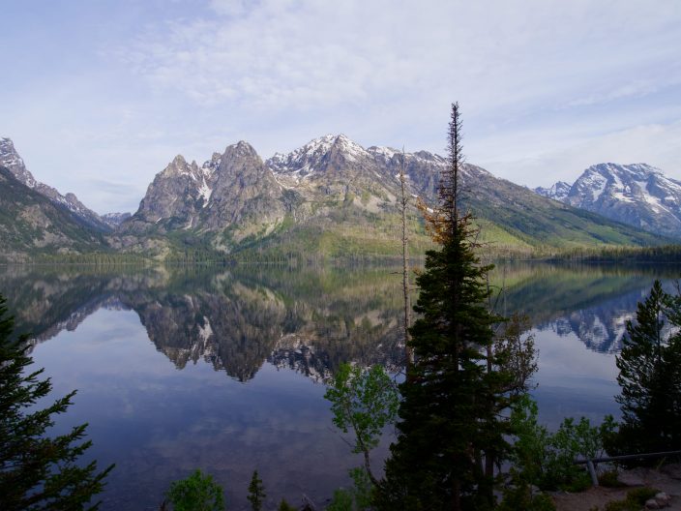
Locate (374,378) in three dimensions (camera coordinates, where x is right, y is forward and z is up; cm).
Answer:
(243, 3030, -868)

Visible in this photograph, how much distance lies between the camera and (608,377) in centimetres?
6448

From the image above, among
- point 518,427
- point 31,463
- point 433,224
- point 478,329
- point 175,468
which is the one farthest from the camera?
point 175,468

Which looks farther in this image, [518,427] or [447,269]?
[518,427]

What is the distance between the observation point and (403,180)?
125 feet

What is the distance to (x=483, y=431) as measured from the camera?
2024 cm

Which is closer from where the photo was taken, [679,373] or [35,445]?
[35,445]

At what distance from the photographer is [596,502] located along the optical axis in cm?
2441

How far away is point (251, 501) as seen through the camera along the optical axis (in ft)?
106

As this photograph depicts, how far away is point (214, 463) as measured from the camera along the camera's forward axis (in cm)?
4078

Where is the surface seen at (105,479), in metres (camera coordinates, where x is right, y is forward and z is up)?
(-20.95, 38.43, -20.00)

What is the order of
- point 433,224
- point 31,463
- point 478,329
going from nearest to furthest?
point 31,463, point 478,329, point 433,224

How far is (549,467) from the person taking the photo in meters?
28.3

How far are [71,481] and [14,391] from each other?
3973 mm

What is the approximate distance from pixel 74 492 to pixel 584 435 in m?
30.9

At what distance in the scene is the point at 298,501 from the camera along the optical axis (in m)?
33.6

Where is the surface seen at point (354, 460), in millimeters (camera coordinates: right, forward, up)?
(1312, 39913, -18971)

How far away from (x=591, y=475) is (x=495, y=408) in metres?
8.69

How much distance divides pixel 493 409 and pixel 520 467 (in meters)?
10.1

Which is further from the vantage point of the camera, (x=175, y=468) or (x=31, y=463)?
(x=175, y=468)

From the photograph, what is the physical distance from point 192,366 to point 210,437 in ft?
116

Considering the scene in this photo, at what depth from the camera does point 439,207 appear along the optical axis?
29896mm

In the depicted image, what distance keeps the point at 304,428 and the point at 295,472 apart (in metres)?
10.3
